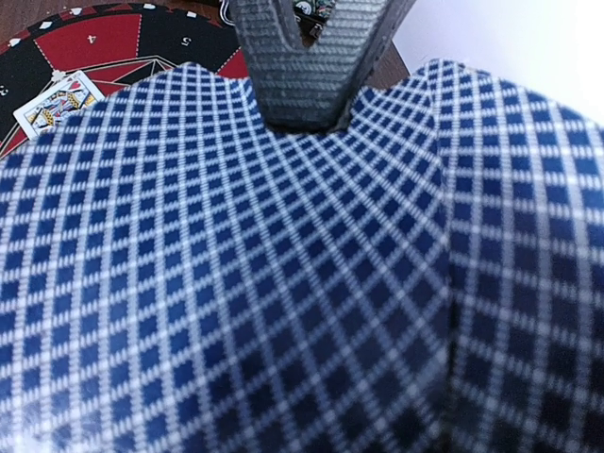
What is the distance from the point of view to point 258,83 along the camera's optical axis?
0.187 feet

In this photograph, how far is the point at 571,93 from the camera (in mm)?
337

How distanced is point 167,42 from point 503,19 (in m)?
0.51

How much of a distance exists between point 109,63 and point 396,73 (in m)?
0.47

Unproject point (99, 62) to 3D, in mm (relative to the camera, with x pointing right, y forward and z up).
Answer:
(-217, 259, 169)

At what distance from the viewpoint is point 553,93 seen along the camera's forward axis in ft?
1.18

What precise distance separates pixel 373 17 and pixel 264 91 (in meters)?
0.02

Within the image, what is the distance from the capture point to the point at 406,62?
1.863 ft

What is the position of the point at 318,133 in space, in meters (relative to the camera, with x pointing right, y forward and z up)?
(0.002, 0.057, 0.017)

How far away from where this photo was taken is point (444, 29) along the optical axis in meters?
0.48

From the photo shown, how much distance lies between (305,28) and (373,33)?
0.45 m

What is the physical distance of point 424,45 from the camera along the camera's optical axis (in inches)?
20.70

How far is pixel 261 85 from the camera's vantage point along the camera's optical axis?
0.187 feet

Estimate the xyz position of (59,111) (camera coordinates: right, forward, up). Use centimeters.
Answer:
(-23.2, 22.7, 10.5)

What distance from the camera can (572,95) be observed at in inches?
13.24

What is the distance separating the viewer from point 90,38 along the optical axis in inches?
10.13
